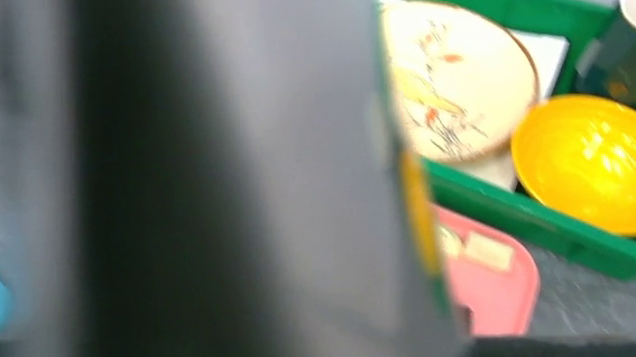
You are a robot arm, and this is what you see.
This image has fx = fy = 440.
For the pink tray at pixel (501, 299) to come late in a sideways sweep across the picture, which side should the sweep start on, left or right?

left

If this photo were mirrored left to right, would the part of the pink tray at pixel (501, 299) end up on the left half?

yes

